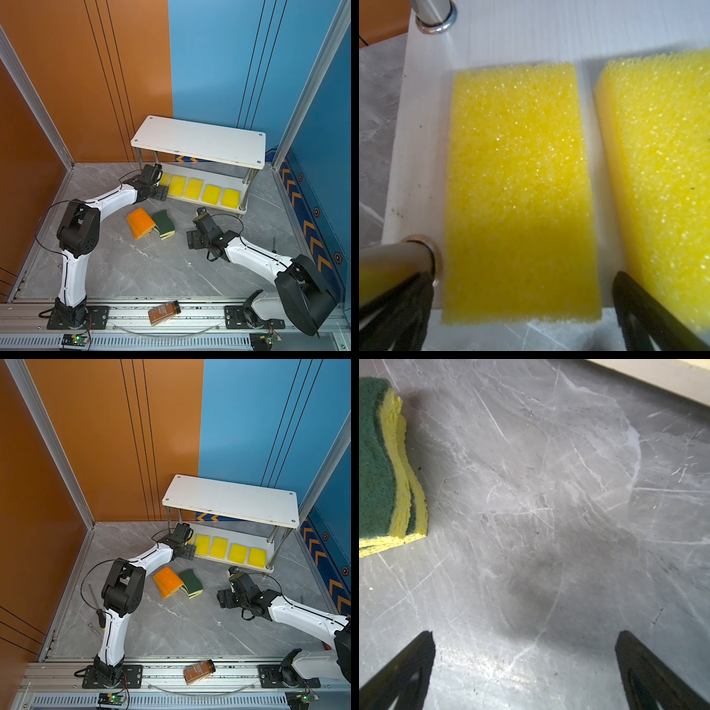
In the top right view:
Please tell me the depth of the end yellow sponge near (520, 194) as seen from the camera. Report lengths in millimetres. 89
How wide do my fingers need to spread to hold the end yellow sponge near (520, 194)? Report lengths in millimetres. 66
